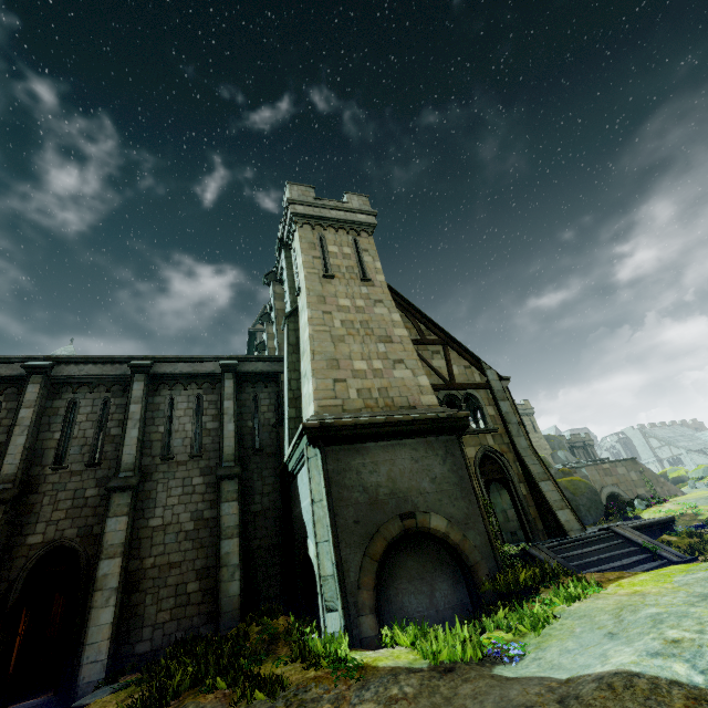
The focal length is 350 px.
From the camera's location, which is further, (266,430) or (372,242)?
(372,242)

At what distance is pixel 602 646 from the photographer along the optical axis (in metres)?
5.20

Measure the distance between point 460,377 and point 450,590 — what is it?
919 centimetres

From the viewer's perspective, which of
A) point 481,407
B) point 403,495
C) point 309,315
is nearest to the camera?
point 403,495

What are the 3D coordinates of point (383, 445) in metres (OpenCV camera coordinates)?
(0.83, 2.59, 10.06)

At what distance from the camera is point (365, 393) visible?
11336 mm

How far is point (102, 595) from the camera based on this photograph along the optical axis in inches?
383

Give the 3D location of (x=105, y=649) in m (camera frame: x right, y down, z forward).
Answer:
(-6.39, 7.61, 9.11)

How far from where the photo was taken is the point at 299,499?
37.4 feet

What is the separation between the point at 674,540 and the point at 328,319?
14.6 metres

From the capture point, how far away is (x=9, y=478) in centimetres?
1091

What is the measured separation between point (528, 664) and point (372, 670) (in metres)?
2.46

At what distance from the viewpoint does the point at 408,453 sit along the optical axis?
10.2 metres

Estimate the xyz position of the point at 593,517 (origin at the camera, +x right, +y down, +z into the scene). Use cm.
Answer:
(1816, 1237, 2684)

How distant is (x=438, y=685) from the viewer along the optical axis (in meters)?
5.04

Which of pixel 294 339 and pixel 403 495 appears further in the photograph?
pixel 294 339

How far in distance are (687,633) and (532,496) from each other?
1014cm

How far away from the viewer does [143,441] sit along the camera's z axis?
12.9 meters

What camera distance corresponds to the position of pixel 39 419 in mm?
12195

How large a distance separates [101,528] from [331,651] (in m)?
8.19

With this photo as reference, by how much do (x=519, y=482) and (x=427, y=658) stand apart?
10364 millimetres

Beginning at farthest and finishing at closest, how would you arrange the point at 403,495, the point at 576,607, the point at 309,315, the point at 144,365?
the point at 144,365 → the point at 309,315 → the point at 403,495 → the point at 576,607

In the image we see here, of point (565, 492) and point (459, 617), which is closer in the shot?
point (459, 617)
